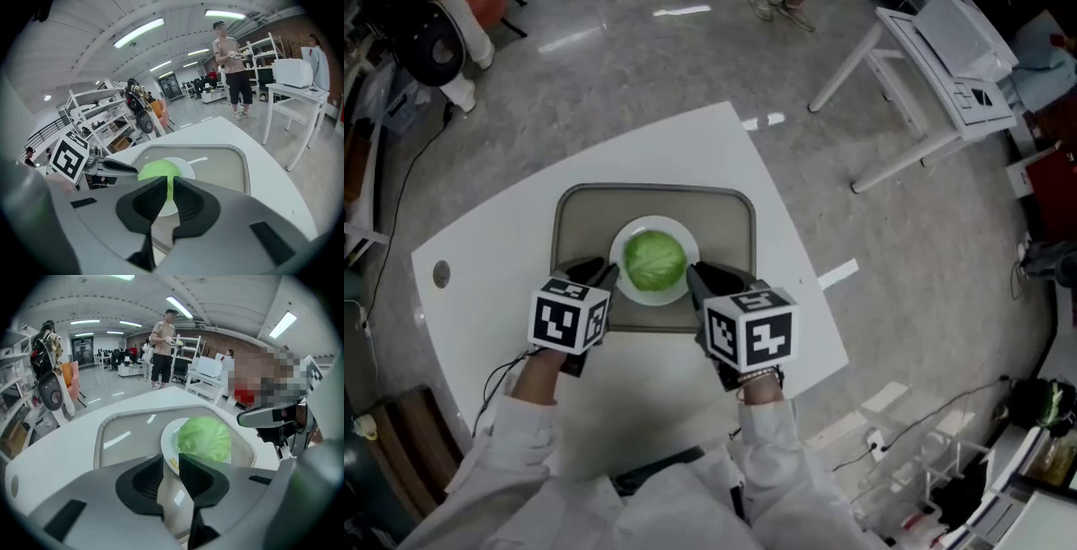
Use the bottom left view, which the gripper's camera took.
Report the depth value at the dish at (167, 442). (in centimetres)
Close to 15.8 centimetres.
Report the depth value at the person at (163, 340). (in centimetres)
Close to 116.9 centimetres.
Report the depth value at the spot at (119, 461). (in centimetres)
Close to 11.0 centimetres.
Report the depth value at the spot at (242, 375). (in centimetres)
Close to 243.2 centimetres.
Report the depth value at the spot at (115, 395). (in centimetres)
Close to 175.7 centimetres.
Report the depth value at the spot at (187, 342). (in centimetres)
Close to 304.7 centimetres.
